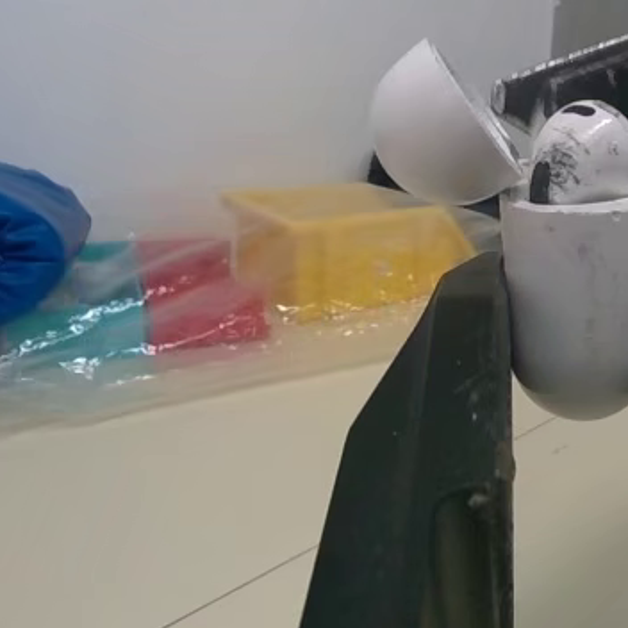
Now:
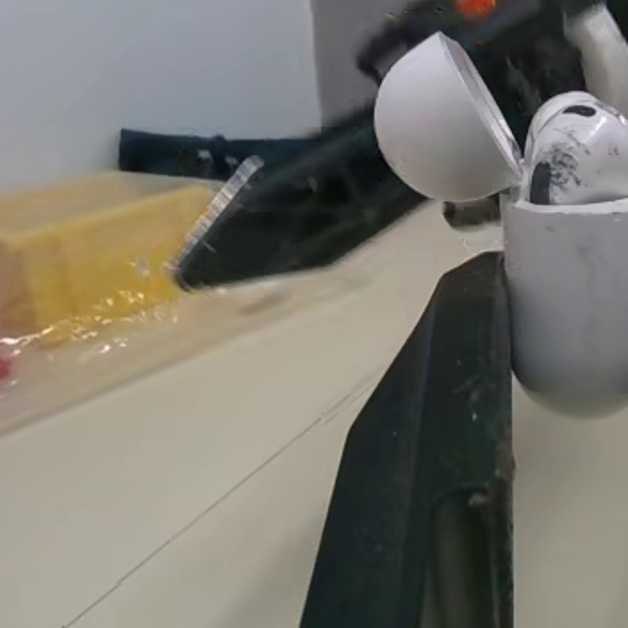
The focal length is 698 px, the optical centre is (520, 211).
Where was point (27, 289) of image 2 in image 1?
[297, 269]
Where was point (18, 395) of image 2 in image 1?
[280, 355]
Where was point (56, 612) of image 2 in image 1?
[303, 538]
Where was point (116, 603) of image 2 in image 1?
hidden
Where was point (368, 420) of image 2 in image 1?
on the gripper
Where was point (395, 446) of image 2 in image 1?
on the gripper
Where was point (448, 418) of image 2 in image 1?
on the gripper
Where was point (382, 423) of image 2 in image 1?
on the gripper
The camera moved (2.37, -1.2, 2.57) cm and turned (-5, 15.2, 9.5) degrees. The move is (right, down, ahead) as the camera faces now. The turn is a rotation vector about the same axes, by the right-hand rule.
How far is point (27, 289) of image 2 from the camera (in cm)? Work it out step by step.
In image 1: (297, 269)
Lens distortion: too large to triangulate
Depth by eye ~ 45.9 cm
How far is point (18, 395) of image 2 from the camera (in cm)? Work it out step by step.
In image 1: (280, 355)
Lens distortion: too large to triangulate
Depth by eye ~ 40.2 cm
